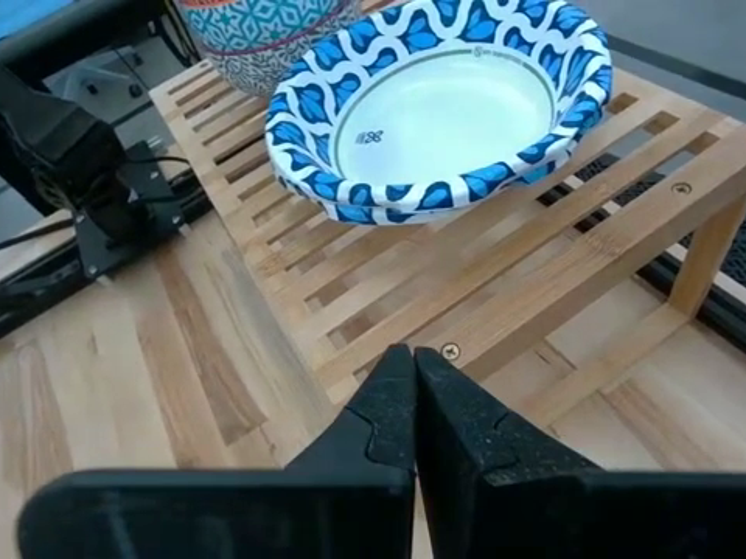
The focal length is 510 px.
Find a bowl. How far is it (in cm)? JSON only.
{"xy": [437, 106], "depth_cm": 31.6}
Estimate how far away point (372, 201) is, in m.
0.229
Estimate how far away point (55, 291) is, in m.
0.580
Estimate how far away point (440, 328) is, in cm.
24.9
